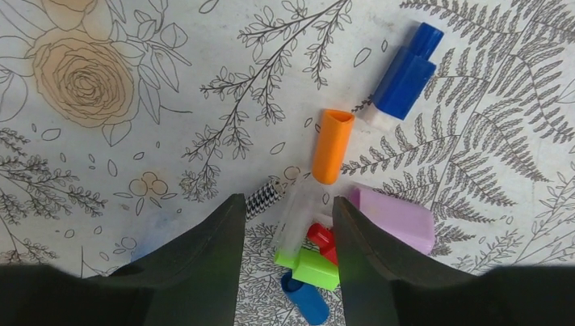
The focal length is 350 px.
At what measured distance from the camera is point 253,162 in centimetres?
15.6

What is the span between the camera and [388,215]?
5.98 inches

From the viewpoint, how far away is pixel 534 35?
127 millimetres

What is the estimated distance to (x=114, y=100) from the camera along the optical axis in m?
0.14

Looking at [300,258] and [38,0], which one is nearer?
[38,0]

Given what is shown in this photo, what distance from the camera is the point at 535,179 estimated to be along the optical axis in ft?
0.53

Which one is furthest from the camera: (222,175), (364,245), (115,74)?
(222,175)

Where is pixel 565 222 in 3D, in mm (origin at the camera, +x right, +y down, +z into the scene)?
(143, 31, 173)

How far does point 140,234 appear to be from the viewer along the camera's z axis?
7.01 inches

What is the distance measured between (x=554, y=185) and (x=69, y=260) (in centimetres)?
24.9

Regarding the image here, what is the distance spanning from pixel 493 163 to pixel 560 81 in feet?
0.14

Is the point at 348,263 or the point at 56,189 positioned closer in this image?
the point at 348,263

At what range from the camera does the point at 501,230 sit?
17.6cm

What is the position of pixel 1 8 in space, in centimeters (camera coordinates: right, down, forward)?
(-10.2, -5.5, 12.5)

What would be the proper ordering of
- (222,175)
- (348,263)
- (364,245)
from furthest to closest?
(222,175) → (348,263) → (364,245)

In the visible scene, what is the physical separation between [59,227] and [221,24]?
13.3cm

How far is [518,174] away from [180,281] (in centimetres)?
15.9

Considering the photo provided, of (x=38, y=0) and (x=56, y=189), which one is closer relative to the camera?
(x=38, y=0)

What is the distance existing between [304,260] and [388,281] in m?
0.11

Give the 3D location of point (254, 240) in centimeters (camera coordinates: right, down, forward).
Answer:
(-1.7, 4.0, 17.9)

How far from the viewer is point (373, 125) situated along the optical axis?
0.14m

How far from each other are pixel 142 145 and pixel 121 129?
0.034 feet

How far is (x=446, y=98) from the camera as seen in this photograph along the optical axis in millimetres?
140
